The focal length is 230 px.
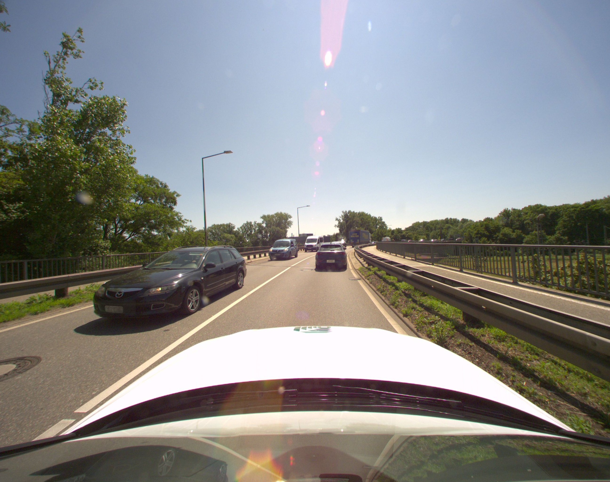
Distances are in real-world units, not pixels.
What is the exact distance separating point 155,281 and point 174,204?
15977 mm

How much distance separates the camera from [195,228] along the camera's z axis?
18.7 metres

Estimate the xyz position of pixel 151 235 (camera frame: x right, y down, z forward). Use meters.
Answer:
(-13.60, -0.34, 19.63)

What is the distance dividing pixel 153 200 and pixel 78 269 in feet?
39.1

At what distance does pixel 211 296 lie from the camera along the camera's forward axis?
573 centimetres

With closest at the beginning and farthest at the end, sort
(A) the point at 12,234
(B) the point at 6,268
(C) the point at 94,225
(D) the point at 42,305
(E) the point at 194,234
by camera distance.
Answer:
(D) the point at 42,305 < (B) the point at 6,268 < (C) the point at 94,225 < (A) the point at 12,234 < (E) the point at 194,234

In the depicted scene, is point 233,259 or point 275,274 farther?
point 275,274

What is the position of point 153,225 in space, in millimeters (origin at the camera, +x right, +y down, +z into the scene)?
(-11616, -1048, 16993)

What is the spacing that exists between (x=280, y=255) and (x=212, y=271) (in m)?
13.6

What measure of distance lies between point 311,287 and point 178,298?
405 cm

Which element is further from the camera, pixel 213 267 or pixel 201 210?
pixel 201 210

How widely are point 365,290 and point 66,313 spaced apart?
749cm

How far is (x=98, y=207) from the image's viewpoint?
972 centimetres

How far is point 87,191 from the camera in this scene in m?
8.98

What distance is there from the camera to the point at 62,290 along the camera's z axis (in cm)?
595

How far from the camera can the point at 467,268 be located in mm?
7941

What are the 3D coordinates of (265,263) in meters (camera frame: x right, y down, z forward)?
(-3.24, 1.72, 16.79)

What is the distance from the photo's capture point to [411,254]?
1393cm

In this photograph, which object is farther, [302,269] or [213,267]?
[302,269]

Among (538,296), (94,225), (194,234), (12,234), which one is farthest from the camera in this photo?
(194,234)

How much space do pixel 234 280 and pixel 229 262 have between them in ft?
5.83

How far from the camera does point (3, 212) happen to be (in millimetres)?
10505

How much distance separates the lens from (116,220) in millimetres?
15676
